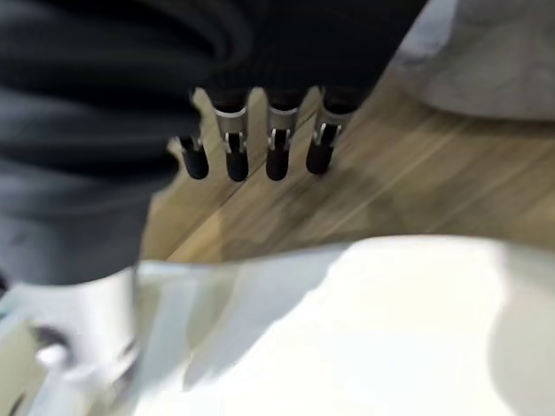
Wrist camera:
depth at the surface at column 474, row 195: 12.0 centimeters
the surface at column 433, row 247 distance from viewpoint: 11.0 centimeters
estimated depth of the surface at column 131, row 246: 6.5 centimeters
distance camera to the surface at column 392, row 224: 13.3 centimeters
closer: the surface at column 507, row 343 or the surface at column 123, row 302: The surface at column 123, row 302
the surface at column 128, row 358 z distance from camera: 8.6 centimeters
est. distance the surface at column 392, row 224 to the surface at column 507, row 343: 5.8 centimeters
